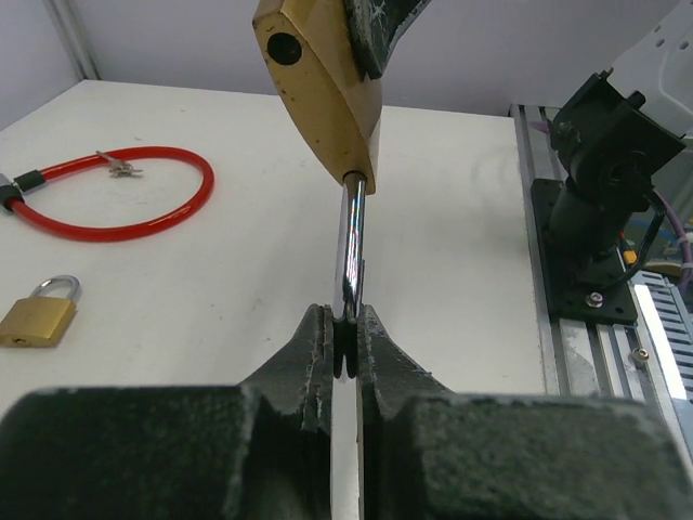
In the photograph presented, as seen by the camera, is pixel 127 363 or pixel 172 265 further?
pixel 172 265

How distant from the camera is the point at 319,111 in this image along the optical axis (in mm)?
121

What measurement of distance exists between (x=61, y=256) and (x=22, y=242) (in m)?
0.055

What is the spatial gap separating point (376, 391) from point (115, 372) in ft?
1.021

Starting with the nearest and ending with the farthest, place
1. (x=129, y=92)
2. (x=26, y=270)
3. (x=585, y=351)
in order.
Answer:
(x=585, y=351)
(x=26, y=270)
(x=129, y=92)

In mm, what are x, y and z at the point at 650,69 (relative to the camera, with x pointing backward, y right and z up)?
(-295, 213, 137)

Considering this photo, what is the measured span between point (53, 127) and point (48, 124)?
1.7 cm

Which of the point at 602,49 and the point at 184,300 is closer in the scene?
the point at 184,300

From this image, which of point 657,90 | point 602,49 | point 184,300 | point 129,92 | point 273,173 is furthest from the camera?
point 129,92

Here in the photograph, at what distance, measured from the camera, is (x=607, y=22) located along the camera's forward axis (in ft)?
1.815

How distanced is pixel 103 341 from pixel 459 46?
0.584 meters

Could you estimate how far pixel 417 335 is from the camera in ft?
1.130

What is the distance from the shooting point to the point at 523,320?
0.355m

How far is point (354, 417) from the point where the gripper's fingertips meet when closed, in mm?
171

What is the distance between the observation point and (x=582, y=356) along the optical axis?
33.3 centimetres

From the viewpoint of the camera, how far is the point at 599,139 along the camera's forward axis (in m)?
0.312

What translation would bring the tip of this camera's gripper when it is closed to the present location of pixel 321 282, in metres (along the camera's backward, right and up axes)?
(-0.236, -0.024, 0.002)

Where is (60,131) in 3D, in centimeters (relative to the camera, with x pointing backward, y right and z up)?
(-58.5, -40.0, 18.5)

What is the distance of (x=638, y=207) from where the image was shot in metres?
0.340

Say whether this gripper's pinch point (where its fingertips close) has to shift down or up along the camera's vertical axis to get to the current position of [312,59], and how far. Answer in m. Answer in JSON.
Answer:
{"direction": "up", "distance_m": 0.070}

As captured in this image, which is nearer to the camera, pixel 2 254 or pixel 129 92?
pixel 2 254

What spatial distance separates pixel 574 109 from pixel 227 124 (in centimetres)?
44.0

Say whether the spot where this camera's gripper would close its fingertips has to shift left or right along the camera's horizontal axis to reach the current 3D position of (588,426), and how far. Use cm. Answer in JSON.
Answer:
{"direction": "right", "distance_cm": 1.9}

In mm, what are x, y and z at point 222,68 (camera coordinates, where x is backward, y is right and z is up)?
(-698, -206, 324)

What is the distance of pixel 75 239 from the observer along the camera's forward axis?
427 millimetres

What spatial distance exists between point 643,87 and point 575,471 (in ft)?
1.168

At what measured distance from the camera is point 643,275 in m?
0.394
